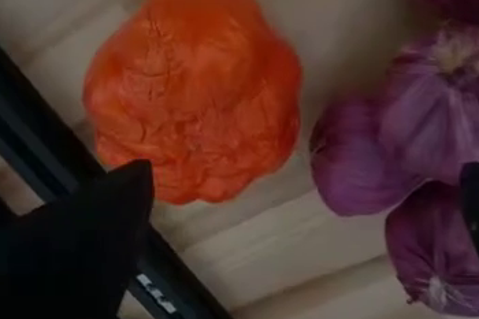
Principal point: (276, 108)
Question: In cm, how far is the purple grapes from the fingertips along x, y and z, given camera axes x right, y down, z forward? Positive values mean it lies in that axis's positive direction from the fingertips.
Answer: 5.4, -4.2, 2.9

